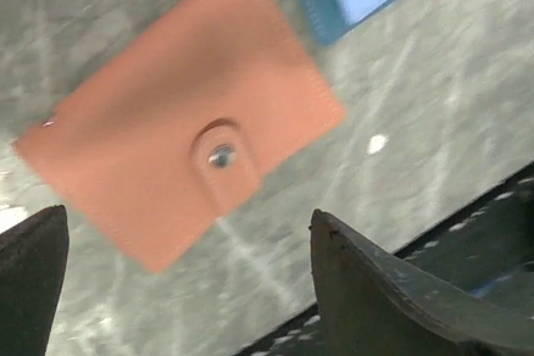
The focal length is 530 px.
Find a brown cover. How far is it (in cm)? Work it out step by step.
Pixel: (212, 84)
Opposite edges: (81, 211), (293, 33)
Size in the image = sqrt((293 - 81)**2 + (211 - 33)**2) = 277 px
Actual size ~ 11.4 cm
Distance = focal length * actual size / size in the image = 530 * 11.4 / 277 = 21.8 cm
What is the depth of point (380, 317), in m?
0.09
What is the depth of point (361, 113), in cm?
25.4
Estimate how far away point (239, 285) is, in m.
0.26
